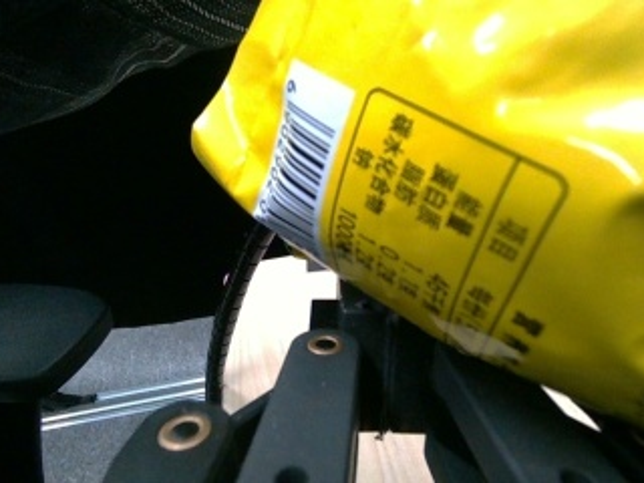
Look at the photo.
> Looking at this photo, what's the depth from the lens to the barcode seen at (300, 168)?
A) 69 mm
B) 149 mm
A)
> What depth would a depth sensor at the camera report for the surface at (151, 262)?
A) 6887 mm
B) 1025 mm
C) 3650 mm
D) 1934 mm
B)
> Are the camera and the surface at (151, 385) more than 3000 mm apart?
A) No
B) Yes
A)
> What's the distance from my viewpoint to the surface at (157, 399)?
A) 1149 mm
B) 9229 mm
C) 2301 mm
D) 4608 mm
A)
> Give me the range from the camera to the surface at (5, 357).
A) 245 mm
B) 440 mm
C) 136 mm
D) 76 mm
A)
